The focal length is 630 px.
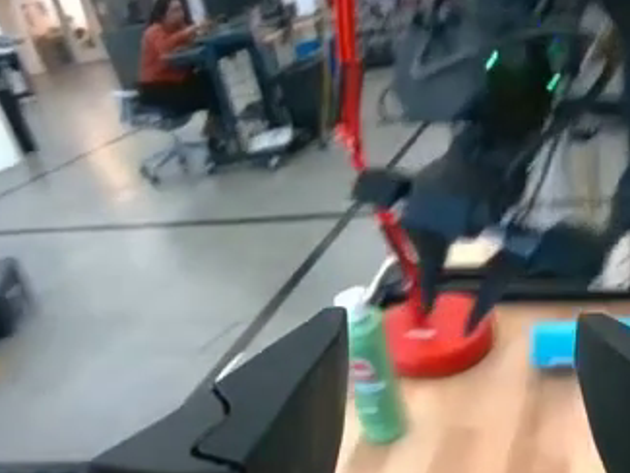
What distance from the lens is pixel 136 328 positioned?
245.1 cm

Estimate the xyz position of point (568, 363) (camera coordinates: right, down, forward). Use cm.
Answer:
(23.5, 11.8, 55.5)

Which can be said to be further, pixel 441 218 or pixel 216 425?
pixel 441 218

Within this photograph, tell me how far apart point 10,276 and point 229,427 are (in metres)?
3.167

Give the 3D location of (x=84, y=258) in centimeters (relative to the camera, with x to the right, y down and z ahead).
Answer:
(-104.8, 10.2, 308.6)

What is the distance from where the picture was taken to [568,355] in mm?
559

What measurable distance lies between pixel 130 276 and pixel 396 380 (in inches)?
94.23

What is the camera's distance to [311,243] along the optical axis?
2606 mm

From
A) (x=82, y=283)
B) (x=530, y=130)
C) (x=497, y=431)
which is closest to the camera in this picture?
(x=530, y=130)

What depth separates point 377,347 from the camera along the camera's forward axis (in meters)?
0.552

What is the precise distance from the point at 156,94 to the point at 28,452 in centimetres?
216.4

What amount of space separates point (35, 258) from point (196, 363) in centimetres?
146.1

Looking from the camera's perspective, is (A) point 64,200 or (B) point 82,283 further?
(A) point 64,200

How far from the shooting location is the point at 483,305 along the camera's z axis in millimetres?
575

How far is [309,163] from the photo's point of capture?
3302 millimetres

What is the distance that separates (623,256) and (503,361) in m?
0.197

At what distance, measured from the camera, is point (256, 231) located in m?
2.828

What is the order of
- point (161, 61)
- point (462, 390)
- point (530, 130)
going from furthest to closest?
point (161, 61)
point (462, 390)
point (530, 130)

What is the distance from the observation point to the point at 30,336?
8.664 ft

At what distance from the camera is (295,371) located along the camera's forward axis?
8.2 cm

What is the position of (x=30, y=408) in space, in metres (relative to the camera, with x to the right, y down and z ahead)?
(-0.927, 0.567, 2.231)

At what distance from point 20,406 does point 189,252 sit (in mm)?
883
